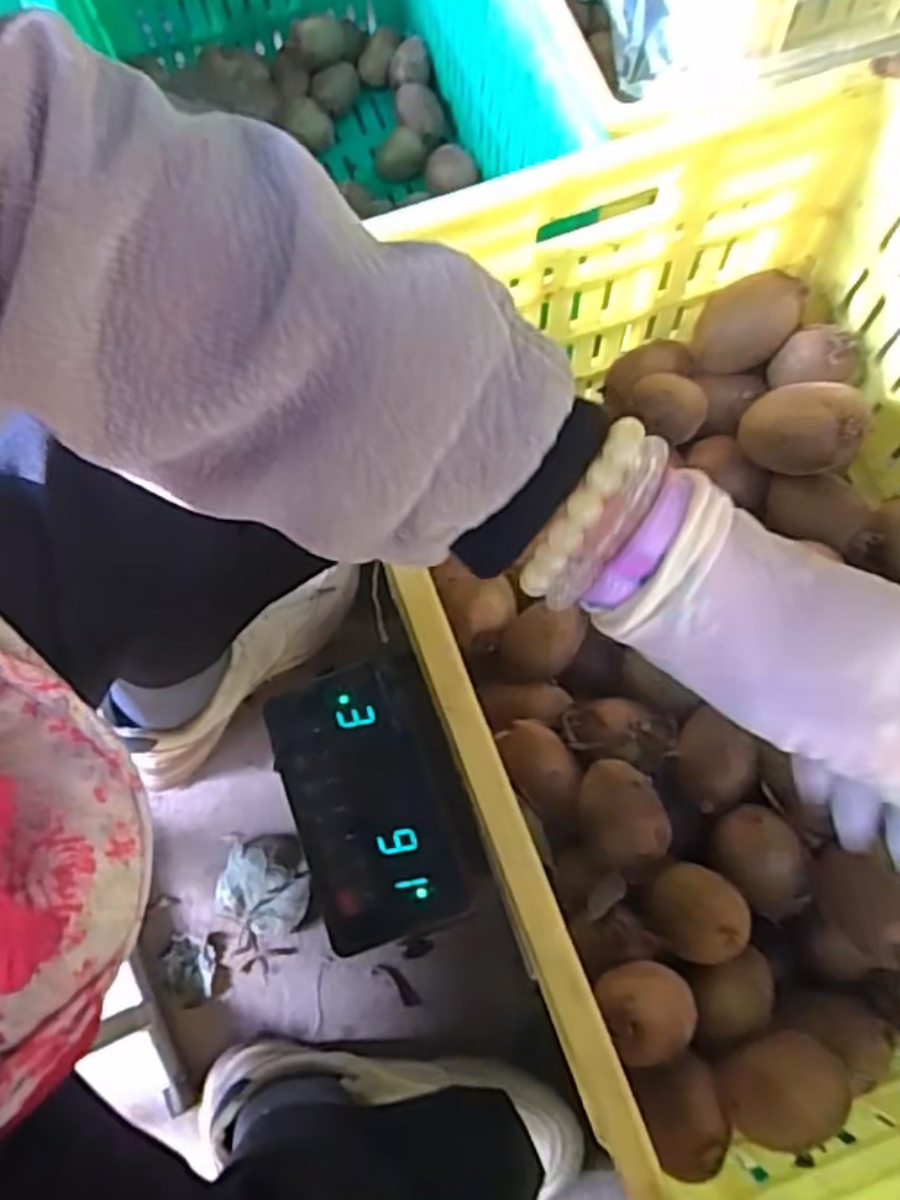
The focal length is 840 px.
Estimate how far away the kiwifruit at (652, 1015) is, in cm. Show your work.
Opposite edges: (630, 962), (669, 1063)
Physical size ≈ 5.0 cm
Size in pixels = √((669 - 630)² + (1063 - 962)²) = 108 px
Depth = focal length · physical size / size in pixels = 840 · 5.0 / 108 = 38.9 cm
